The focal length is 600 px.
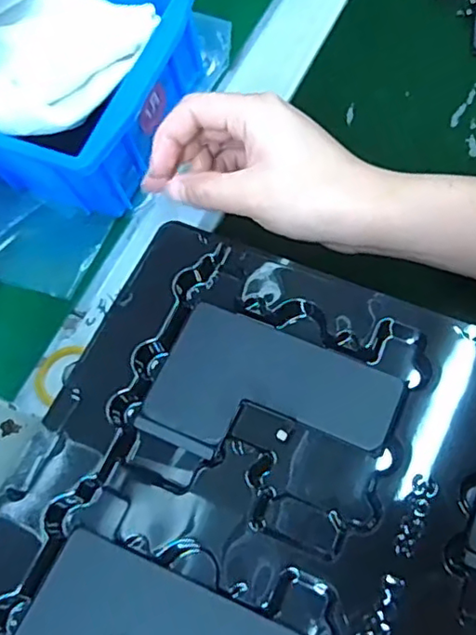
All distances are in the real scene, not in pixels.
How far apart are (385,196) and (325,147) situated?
0.121ft

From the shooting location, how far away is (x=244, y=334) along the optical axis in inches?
10.09

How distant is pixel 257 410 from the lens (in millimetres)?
244

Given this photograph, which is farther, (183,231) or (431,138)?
(431,138)

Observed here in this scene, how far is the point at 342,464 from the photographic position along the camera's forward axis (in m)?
0.23

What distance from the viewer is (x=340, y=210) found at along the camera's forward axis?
27.3 centimetres

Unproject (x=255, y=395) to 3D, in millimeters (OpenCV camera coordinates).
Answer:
(8, 31, 246)

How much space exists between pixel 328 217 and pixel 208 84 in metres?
0.16

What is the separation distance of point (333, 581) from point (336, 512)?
2.3cm

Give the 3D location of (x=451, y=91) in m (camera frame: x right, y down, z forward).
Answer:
(0.133, -0.141, 0.349)

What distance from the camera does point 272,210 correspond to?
281 millimetres

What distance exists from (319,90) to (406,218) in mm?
139

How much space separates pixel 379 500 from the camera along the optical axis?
0.733ft

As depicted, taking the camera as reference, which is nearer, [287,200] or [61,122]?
[287,200]

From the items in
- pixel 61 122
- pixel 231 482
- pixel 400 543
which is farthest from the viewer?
pixel 61 122

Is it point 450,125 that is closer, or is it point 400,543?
point 400,543

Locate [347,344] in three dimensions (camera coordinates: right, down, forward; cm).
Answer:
(4.6, 1.1, 24.5)

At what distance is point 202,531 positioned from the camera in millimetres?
232

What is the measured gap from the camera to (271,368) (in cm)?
25.0

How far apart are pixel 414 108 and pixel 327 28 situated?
0.280ft

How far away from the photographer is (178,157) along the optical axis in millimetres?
300

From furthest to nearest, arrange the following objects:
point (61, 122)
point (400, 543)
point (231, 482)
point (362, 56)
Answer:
point (362, 56), point (61, 122), point (231, 482), point (400, 543)

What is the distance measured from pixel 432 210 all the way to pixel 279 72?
0.550 ft
